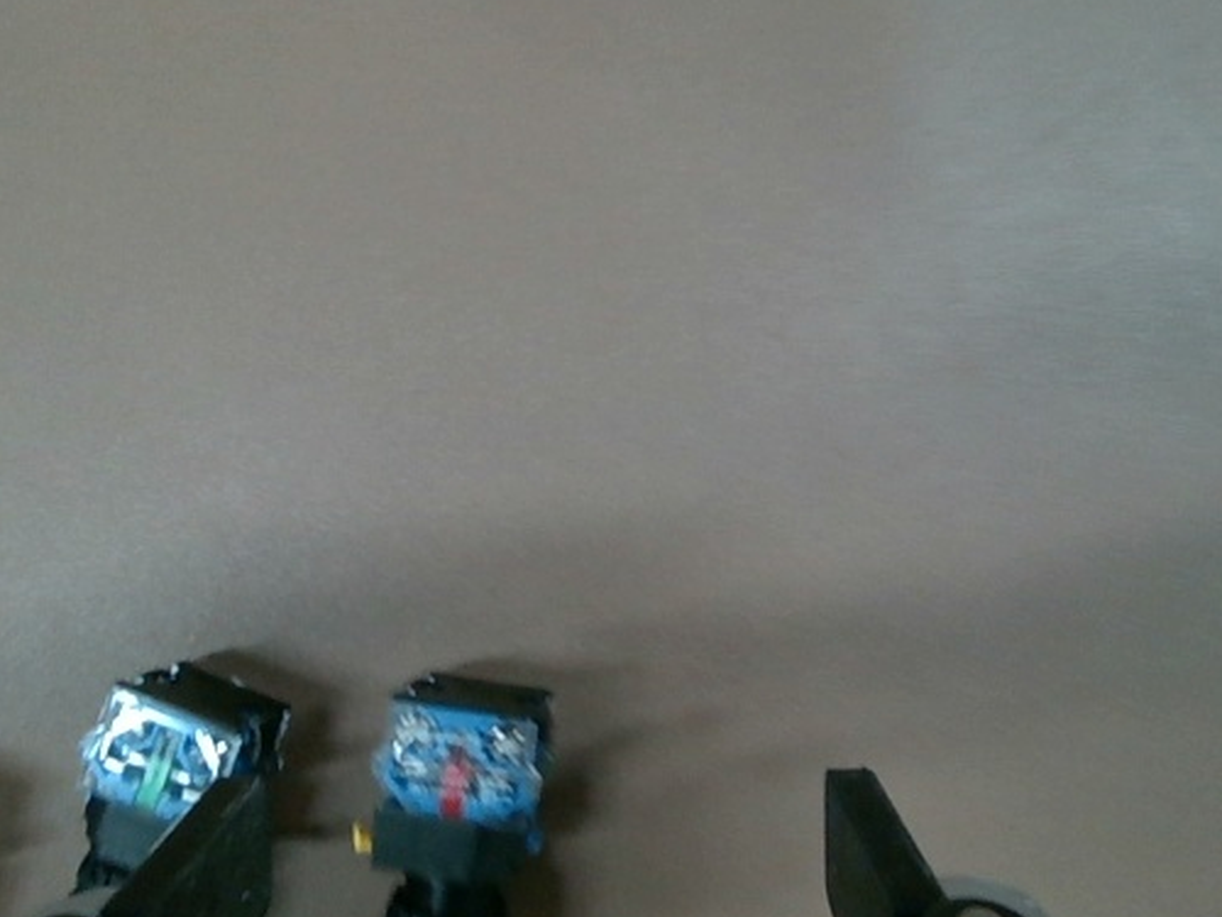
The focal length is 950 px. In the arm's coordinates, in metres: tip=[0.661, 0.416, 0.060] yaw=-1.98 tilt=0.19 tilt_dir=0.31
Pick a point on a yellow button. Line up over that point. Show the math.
Yellow button: at (362, 839)
Going straight down, the gripper lands at: (596, 697)
Error right in the picture: about -0.050 m
Error up in the picture: about -0.027 m
Picture right, in the arm's axes = (cos(yaw), sin(yaw)) = (cos(-1.98), sin(-1.98)) = (-0.398, -0.917)
Picture up, in the arm's axes = (-sin(yaw), cos(yaw)) = (0.917, -0.398)
Move = error right * picture right + error up * picture up = -0.050 * (-0.398, -0.917) + (-0.027) * (0.917, -0.398) = (-0.005, 0.057) m
Goal = tip + move = (0.661, 0.416) + (-0.005, 0.057) = (0.656, 0.473) m
Distance to move = sqrt((-0.005)^2 + 0.057^2) = 0.057 m
Lined up before moving (within 0.02 m)? 0.057 >= 0.02, so no
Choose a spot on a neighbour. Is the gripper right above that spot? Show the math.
Neighbour: at (160, 764)
Going straight down, the gripper lands at: (596, 697)
Error right in the picture: about -0.095 m
Error up in the picture: about -0.009 m
Picture right, in the arm's axes = (cos(yaw), sin(yaw)) = (cos(-1.98), sin(-1.98)) = (-0.398, -0.917)
Picture up, in the arm's axes = (-sin(yaw), cos(yaw)) = (0.917, -0.398)
Move = error right * picture right + error up * picture up = -0.095 * (-0.398, -0.917) + (-0.009) * (0.917, -0.398) = (0.030, 0.091) m
Goal = tip + move = (0.661, 0.416) + (0.030, 0.091) = (0.691, 0.507) m
Distance to move = sqrt(0.030^2 + 0.091^2) = 0.096 m
Lined up (within 0.02 m)? 0.096 >= 0.02, so no
